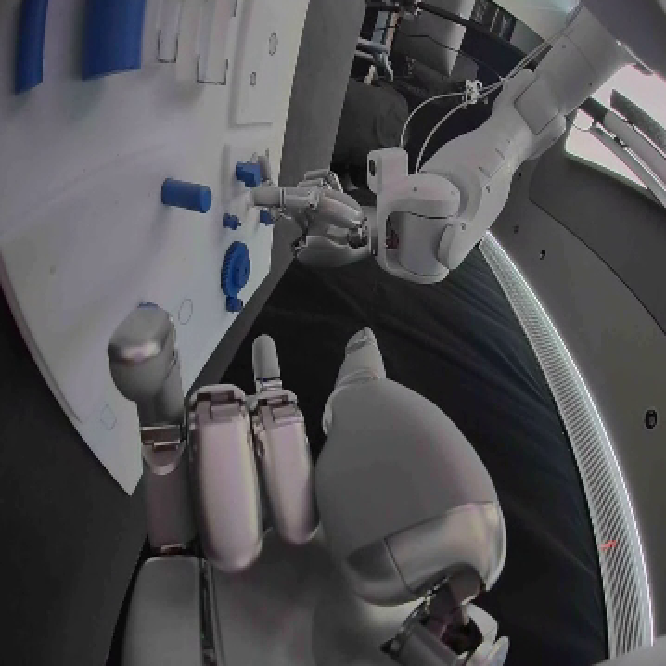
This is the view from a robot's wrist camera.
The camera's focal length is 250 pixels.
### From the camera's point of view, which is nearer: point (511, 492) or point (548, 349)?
point (511, 492)

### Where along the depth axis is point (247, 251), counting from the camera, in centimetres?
32 cm

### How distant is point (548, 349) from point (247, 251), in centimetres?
201 cm

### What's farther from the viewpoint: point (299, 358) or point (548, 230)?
point (548, 230)

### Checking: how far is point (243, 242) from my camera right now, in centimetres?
33 cm

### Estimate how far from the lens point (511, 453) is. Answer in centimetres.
91 cm

